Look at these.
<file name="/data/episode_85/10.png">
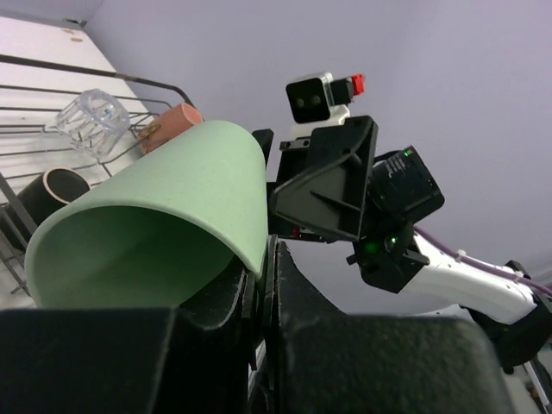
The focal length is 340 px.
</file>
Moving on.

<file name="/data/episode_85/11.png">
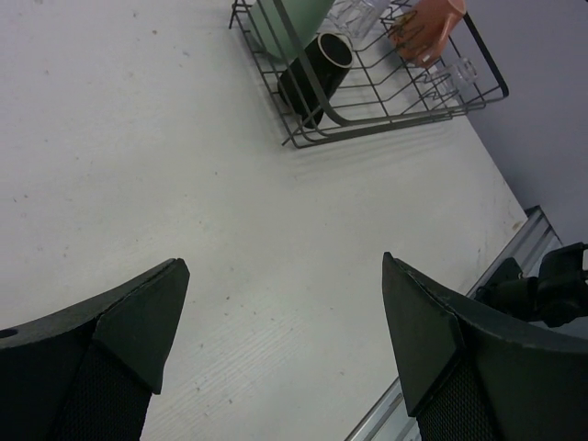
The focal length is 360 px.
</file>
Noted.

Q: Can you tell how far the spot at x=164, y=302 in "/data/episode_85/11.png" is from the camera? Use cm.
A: 12.6 cm
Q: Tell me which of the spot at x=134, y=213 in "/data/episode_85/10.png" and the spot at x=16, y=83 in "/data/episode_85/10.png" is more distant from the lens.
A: the spot at x=16, y=83 in "/data/episode_85/10.png"
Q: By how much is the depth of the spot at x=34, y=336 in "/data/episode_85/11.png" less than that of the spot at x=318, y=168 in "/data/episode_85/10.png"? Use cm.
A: 16.3 cm
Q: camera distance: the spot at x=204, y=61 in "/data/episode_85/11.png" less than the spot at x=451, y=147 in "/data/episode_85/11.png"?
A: yes
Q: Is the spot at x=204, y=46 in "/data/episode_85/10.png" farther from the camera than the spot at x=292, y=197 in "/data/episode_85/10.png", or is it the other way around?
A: the spot at x=204, y=46 in "/data/episode_85/10.png"
